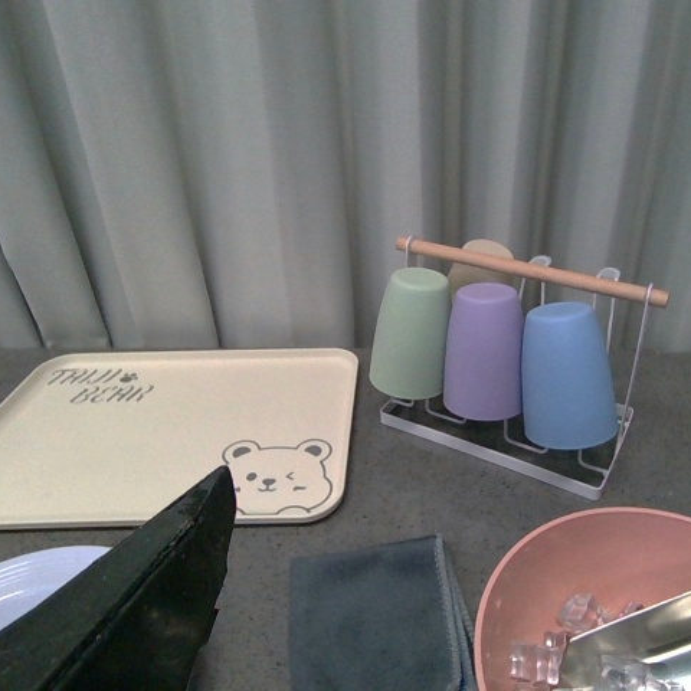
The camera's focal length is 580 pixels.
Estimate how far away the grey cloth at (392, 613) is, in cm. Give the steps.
Physical size ≈ 12.4 cm
Edge pixels: (291, 613), (467, 613)
Size in the image = 467 - 291 = 176 px
Depth = focal length · physical size / size in the image = 580 · 12.4 / 176 = 40.9 cm
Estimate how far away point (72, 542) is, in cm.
47.2
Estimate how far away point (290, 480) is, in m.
0.528
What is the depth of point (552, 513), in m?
0.489
